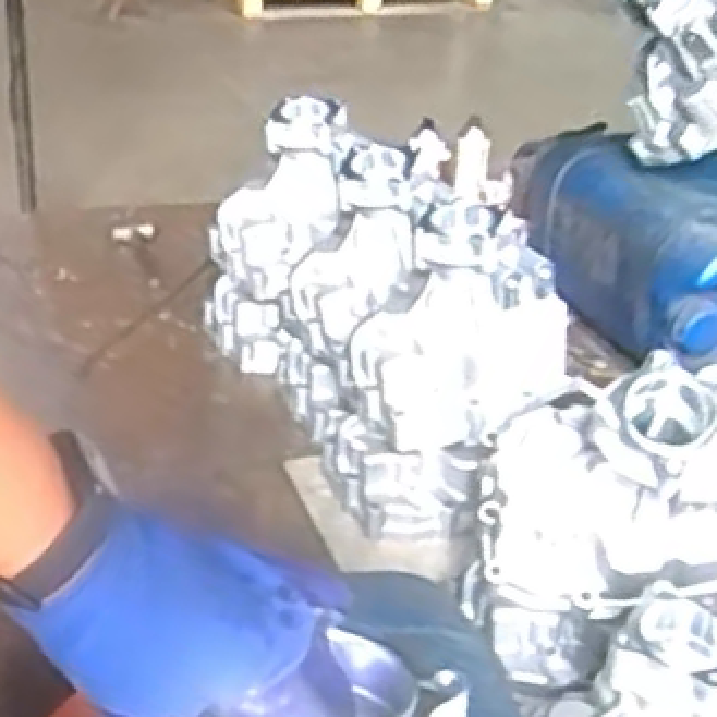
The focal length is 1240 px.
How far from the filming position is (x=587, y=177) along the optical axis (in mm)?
1810

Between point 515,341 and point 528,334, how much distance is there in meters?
0.016

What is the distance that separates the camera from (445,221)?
1.280 metres

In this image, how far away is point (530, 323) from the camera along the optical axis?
1.316m

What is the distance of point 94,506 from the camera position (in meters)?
0.427

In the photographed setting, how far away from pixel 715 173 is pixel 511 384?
650mm

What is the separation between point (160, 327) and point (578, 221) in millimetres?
623

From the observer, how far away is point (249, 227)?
160.8cm

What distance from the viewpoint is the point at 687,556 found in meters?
1.052

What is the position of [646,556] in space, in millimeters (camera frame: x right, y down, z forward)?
(246, 170, 1061)

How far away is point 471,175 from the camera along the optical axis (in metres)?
2.272

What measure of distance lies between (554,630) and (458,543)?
0.769ft

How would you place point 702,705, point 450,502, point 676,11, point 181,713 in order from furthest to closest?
point 676,11
point 450,502
point 702,705
point 181,713

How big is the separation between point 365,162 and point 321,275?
0.462 feet

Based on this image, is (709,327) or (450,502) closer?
(450,502)

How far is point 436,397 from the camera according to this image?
1299 mm

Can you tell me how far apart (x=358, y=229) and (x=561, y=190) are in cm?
48.6

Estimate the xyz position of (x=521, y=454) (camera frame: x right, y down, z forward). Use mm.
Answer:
(145, 85, 1103)

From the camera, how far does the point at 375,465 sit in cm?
133.3

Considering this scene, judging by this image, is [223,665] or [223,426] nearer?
[223,665]

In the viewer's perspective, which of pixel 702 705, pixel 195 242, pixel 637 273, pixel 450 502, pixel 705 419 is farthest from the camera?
pixel 195 242

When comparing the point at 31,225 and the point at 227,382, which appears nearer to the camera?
the point at 227,382

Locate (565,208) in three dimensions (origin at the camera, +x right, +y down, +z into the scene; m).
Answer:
(0.301, -0.218, 1.827)
